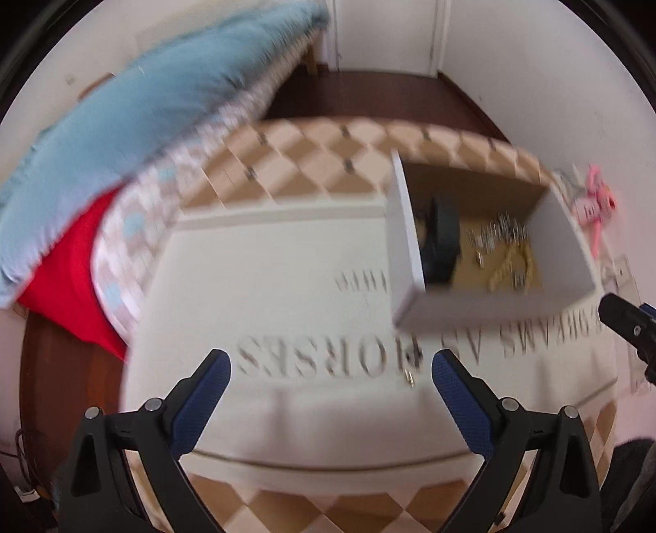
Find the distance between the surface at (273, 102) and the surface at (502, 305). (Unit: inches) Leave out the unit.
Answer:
66.7
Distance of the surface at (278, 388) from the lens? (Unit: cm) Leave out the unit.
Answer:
17.4
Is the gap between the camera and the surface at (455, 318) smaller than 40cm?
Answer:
yes
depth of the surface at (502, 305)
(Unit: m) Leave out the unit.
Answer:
0.145
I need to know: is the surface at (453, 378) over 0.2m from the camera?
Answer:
no
